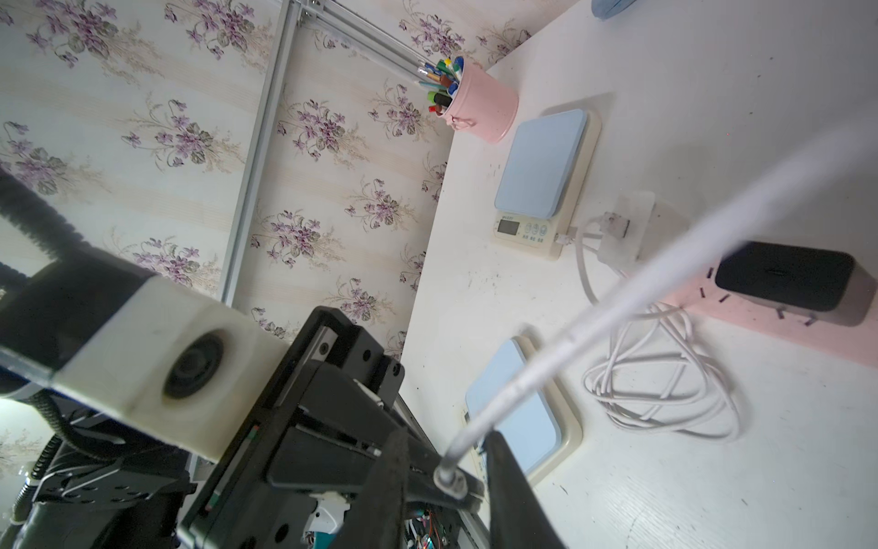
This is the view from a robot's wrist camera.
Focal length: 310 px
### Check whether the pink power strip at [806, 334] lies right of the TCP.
yes

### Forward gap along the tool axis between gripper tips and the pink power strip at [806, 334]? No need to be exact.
It's 0.09 m.

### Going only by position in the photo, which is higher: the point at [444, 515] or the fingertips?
In the photo, the fingertips appear higher than the point at [444, 515].

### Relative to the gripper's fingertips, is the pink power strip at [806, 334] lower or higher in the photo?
In the photo, the pink power strip at [806, 334] appears higher than the gripper's fingertips.

